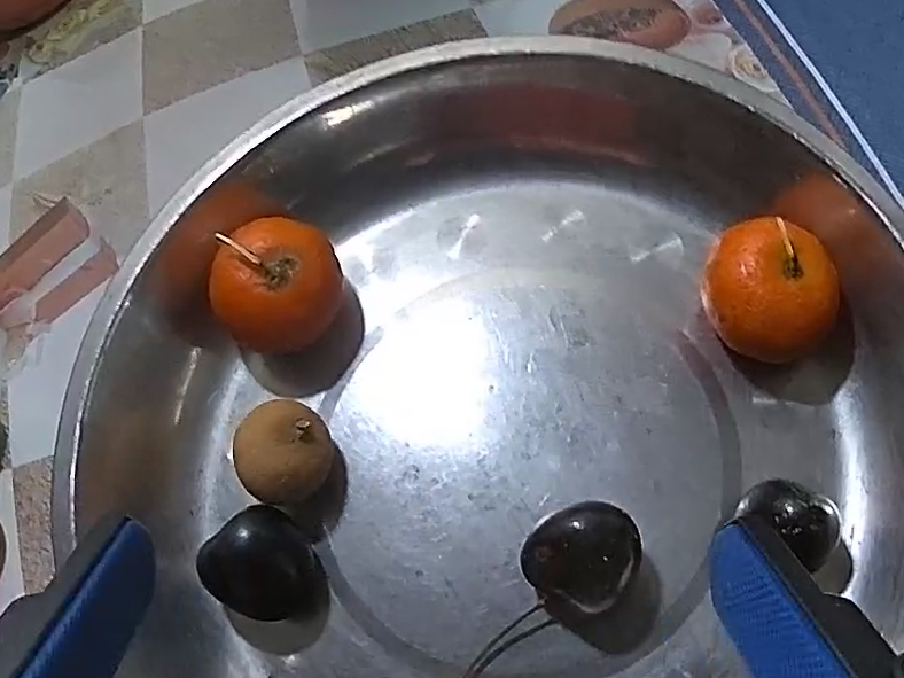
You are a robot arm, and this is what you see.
Counting pixel columns from the left edge, does the longan come after the middle column? Answer: no
Tapping the longan on its left edge sends it which way, away from the centre or toward the centre of the image? Answer: toward the centre
